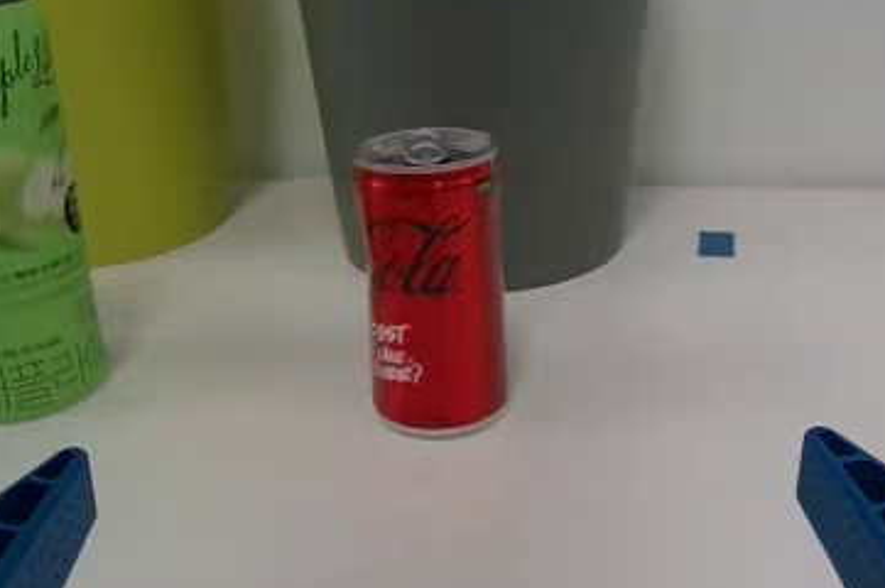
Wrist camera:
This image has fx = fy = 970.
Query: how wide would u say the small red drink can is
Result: 4.8 cm
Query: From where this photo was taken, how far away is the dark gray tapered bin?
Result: 42.9 cm
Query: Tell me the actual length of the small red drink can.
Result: 11.2 cm
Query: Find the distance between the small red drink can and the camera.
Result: 33.3 cm
